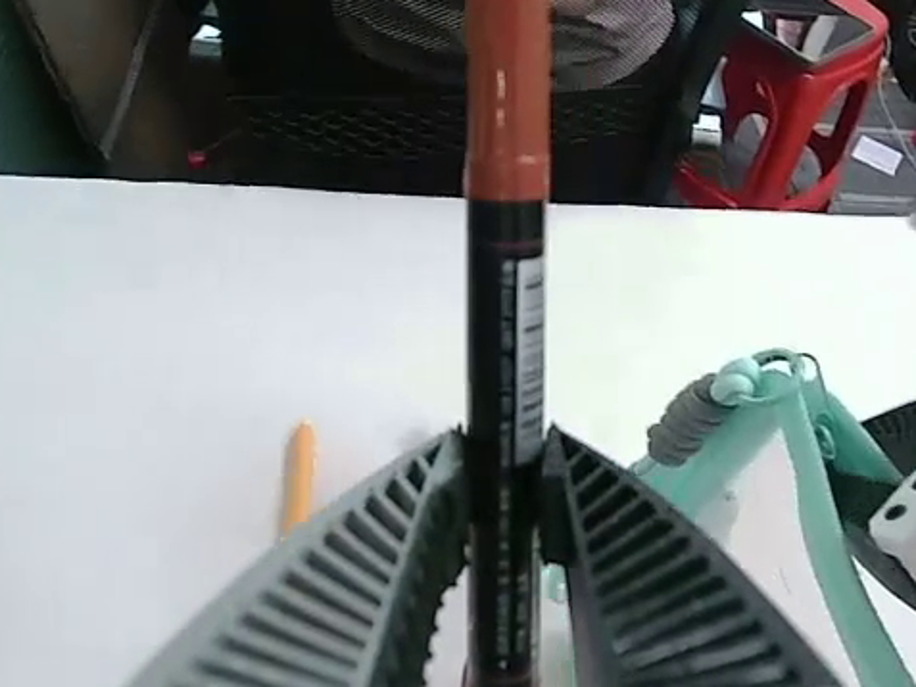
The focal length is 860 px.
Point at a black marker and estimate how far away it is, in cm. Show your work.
Pixel: (507, 273)
Edges: (468, 358), (545, 359)
Span in the image = sqrt((545 - 468)**2 + (359 - 358)**2) = 77 px
True span ~ 1.1 cm
Distance from the camera = focal length * true span / span in the image = 860 * 1.1 / 77 = 12.3 cm
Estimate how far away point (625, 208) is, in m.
0.60
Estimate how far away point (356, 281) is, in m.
0.54
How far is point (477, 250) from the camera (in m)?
0.12
